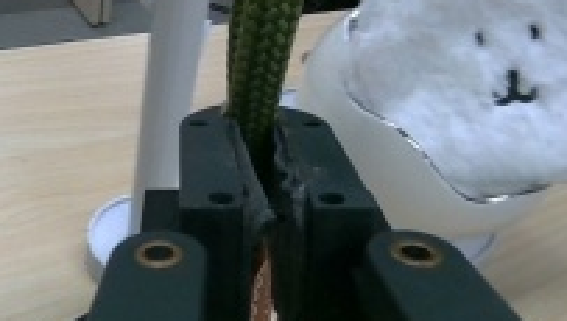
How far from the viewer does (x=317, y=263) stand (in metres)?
0.082

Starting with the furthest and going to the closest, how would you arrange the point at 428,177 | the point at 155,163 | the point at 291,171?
the point at 428,177
the point at 155,163
the point at 291,171

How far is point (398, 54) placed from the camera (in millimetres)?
274

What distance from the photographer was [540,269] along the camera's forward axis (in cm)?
36.6

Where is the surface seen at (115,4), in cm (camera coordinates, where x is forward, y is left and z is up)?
(182.9, 52.8, 49.4)

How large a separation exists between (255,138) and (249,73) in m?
0.014

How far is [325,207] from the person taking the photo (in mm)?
80

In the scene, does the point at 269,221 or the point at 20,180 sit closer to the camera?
the point at 269,221

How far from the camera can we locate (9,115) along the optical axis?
352 millimetres

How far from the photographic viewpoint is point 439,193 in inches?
10.97

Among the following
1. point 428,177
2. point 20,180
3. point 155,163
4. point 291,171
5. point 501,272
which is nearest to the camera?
point 291,171

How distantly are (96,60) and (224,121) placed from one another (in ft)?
1.130

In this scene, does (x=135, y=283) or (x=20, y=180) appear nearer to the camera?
(x=135, y=283)

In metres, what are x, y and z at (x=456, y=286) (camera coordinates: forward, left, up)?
(0.071, -0.019, -0.014)

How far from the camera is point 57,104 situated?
0.373 metres

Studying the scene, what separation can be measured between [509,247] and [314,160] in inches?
12.24

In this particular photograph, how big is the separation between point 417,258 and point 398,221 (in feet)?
0.726

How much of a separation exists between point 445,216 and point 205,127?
0.202m

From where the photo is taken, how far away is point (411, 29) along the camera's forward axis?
0.892 ft

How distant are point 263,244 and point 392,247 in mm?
18

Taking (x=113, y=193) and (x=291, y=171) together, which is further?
(x=113, y=193)

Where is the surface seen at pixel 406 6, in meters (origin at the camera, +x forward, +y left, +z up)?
(0.269, -0.053, 0.067)

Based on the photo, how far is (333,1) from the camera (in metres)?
1.550
